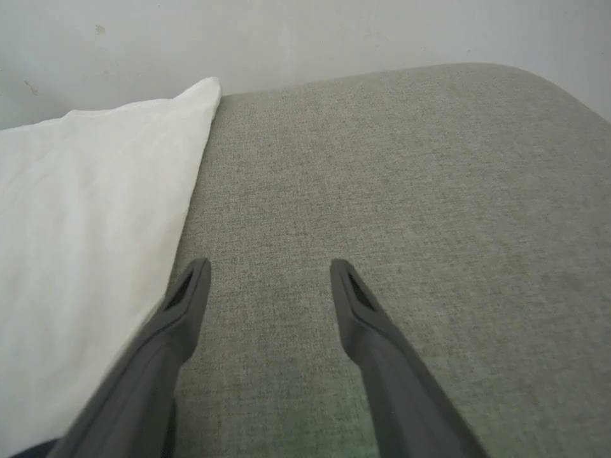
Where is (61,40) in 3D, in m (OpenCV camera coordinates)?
(-0.286, -0.223, 0.331)

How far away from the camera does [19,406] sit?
0.108 m

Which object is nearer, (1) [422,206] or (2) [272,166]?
(1) [422,206]

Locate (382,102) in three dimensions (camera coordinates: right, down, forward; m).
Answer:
(0.060, -0.100, 0.255)

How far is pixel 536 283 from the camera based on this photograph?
0.465 ft

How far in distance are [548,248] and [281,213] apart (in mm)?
127

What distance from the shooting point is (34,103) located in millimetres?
384

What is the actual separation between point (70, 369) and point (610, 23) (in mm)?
637

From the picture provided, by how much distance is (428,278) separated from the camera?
0.142m

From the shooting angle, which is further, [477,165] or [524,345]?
[477,165]

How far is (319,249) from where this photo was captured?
0.153 metres

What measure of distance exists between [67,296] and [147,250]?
42 millimetres

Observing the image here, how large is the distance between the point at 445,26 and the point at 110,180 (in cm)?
40.9

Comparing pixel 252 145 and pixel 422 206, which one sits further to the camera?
pixel 252 145

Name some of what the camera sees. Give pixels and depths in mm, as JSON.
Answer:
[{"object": "pale wall", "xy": [273, 32], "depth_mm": 363}]

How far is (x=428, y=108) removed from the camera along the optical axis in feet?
0.806

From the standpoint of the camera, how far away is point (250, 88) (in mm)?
413

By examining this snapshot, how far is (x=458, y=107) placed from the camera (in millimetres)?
248
